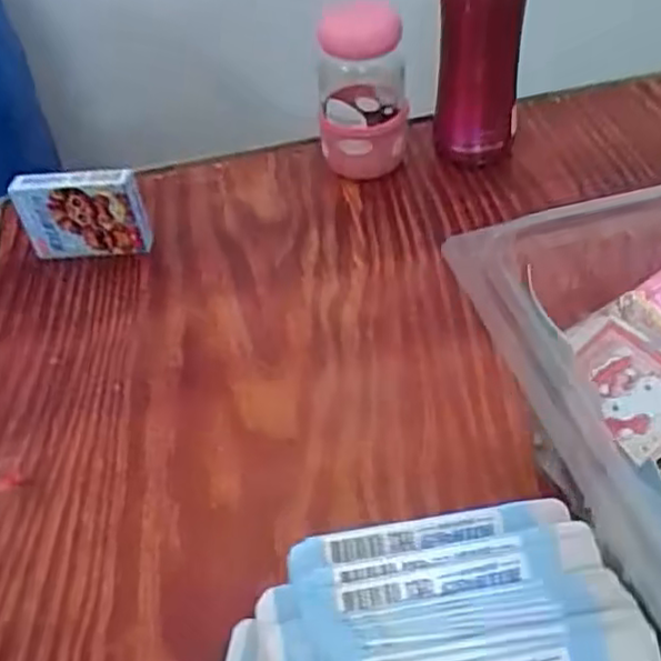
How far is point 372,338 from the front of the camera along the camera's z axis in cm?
50.9

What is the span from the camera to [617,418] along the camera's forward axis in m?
0.337

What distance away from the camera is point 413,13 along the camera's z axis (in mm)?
825

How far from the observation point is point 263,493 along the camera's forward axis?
42.0 centimetres

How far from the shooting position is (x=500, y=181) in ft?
2.098

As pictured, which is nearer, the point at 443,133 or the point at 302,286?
the point at 302,286

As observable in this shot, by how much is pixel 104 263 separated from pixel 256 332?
0.160m

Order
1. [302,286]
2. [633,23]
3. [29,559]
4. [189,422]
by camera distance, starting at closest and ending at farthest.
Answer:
1. [29,559]
2. [189,422]
3. [302,286]
4. [633,23]

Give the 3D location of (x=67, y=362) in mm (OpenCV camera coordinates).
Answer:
(-183, 22, 506)

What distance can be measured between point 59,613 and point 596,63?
32.48 inches

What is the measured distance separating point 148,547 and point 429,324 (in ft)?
0.766

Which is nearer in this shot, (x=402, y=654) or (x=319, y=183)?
(x=402, y=654)

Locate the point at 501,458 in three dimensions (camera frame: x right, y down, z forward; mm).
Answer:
(98, 73, 418)

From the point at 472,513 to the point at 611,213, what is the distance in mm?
166

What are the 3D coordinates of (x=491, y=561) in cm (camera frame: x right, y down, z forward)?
(7.1, 10.1, 32.0)

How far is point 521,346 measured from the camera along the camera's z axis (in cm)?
31.7

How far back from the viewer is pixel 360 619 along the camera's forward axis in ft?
1.012

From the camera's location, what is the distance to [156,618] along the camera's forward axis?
368 mm

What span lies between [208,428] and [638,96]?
53.2cm

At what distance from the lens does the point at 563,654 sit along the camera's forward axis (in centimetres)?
29.3

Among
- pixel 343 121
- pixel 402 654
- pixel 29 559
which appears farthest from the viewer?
pixel 343 121

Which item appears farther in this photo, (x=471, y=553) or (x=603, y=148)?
(x=603, y=148)

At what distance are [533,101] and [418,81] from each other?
1.084 ft
